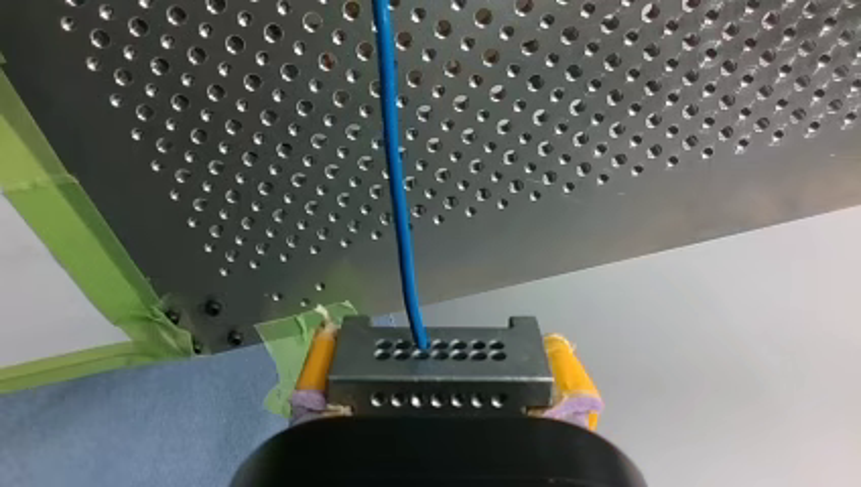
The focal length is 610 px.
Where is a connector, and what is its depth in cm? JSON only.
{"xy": [439, 382], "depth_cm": 10.8}
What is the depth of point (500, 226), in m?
0.38
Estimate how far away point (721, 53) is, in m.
0.32
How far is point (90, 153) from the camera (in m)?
0.33
